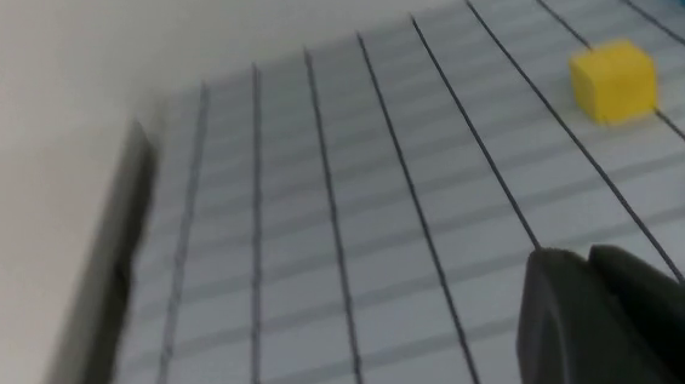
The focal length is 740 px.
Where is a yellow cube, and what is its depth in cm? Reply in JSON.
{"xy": [614, 75], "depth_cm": 44.3}
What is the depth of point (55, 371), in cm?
44.5
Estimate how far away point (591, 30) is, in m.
0.579
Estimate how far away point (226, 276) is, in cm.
44.8
